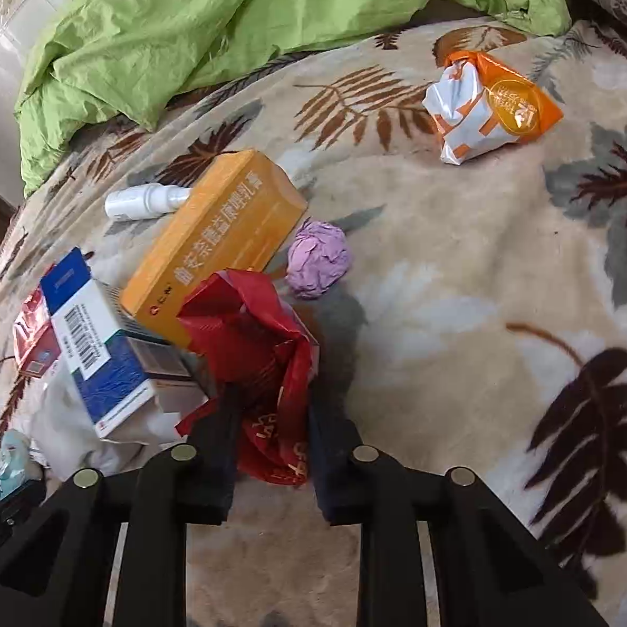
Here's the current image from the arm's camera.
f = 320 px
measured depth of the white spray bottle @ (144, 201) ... 23.5 centimeters.
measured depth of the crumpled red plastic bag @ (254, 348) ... 11.3 centimeters.
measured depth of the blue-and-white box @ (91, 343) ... 13.2 centimeters.
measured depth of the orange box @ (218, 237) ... 14.8 centimeters.
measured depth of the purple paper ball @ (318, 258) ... 13.8 centimeters.
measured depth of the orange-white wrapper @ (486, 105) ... 10.9 centimeters.
